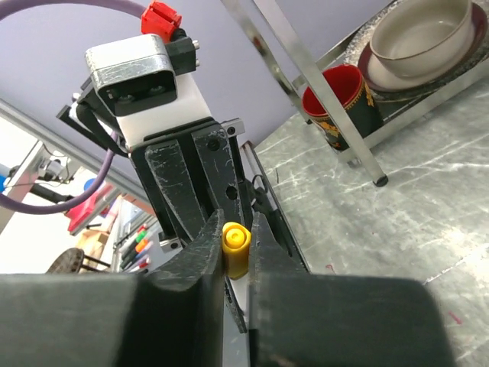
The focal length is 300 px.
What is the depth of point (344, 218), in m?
0.498
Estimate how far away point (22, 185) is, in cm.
78.4
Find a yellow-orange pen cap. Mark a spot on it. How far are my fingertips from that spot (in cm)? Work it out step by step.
Where the fingertips would meet: pixel (239, 219), depth ~ 14.9 cm
Yellow-orange pen cap: pixel (234, 249), depth ~ 11.1 cm
Ahead = object depth - fingertip depth = 11.1 - 14.9 = -3.8 cm
Right of the fingertips ~ 0.0 cm
Down from the fingertips ~ 0.6 cm
Straight-line distance = sqrt(ahead**2 + right**2 + down**2) = sqrt((-3.8)**2 + 0.0**2 + 0.6**2) = 3.8 cm
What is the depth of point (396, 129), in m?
0.502
